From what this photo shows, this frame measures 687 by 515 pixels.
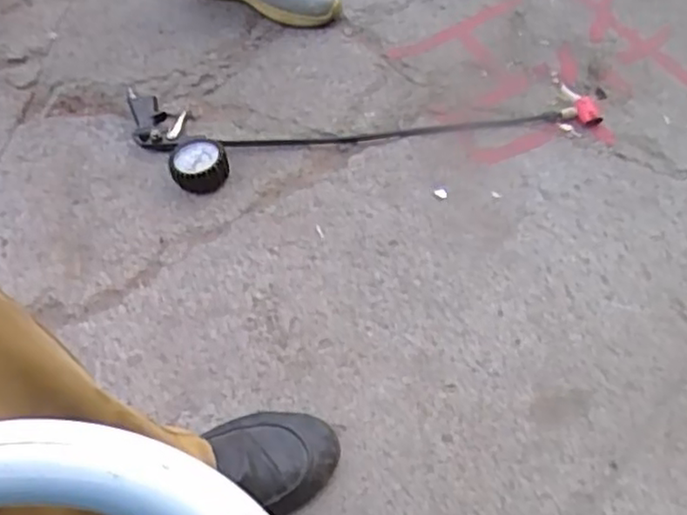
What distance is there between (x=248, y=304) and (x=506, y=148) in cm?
39.6

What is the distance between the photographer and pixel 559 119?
36.41 inches

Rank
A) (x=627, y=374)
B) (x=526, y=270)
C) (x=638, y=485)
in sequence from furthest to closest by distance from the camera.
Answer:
(x=526, y=270)
(x=627, y=374)
(x=638, y=485)

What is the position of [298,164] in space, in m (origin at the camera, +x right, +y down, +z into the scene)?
(-0.060, -0.122, 0.915)

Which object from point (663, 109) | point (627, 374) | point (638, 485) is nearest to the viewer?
point (638, 485)

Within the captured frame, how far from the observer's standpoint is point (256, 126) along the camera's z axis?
96.1 cm

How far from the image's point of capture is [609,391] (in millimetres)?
719

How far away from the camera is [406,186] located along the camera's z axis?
878mm

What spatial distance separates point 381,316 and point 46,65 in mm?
670

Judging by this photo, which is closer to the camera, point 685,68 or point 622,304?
point 622,304

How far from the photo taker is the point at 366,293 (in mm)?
783

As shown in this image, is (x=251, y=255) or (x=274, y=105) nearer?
(x=251, y=255)

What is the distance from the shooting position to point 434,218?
33.35 inches

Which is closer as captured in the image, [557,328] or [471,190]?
[557,328]

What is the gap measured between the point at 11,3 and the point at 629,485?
1141mm

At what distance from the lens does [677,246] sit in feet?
2.714

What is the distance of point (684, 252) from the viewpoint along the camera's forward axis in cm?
82.1

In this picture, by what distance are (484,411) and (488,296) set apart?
0.139m

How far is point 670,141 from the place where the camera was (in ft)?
2.913

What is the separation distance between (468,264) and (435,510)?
0.946 feet

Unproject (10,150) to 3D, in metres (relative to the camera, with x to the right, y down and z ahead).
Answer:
(-0.449, -0.144, 0.952)

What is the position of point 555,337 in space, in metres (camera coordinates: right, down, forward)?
(0.229, 0.086, 0.740)

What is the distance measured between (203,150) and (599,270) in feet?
1.672
